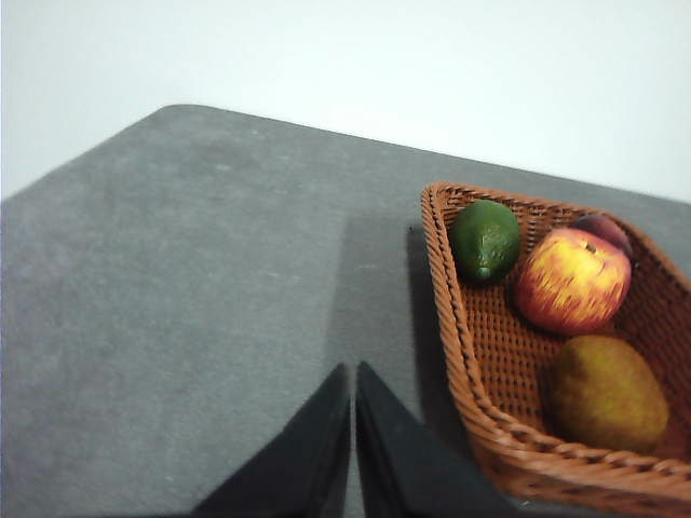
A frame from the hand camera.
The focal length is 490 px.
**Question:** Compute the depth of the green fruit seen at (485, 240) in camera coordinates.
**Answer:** 37.0 cm

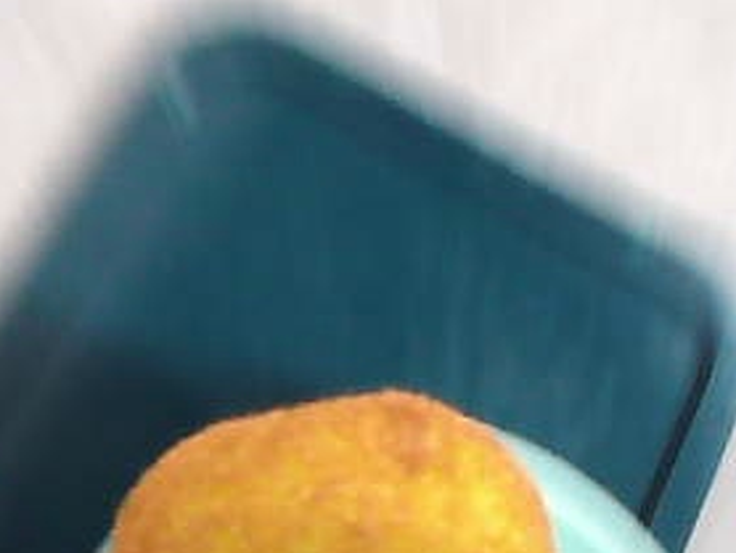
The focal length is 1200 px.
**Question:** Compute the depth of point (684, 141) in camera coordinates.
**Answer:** 31.8 cm

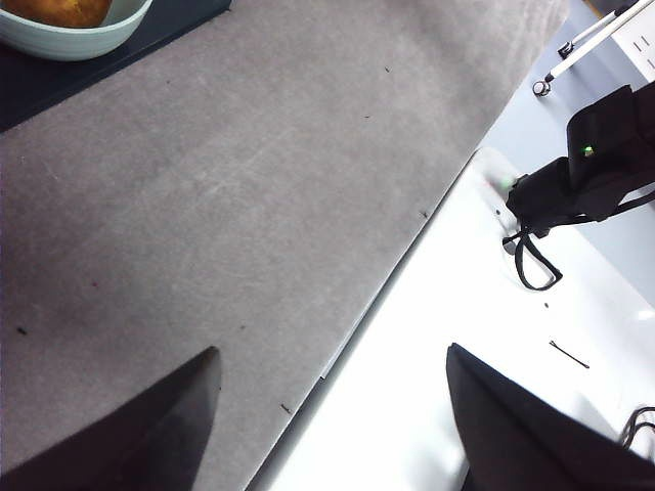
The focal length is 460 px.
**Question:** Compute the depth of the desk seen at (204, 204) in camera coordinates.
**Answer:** 32.7 cm

